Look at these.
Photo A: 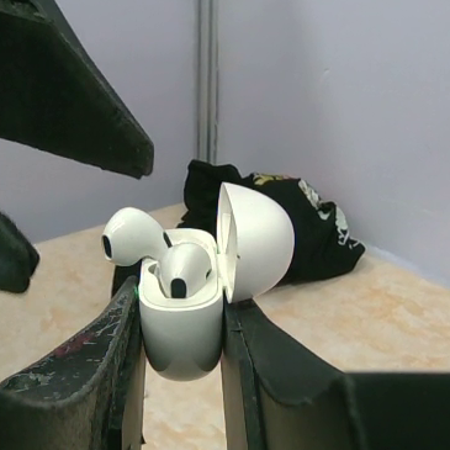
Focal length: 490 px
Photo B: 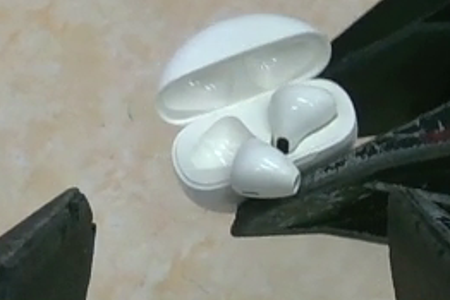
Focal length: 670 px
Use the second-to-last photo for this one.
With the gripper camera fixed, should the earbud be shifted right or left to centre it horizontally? right
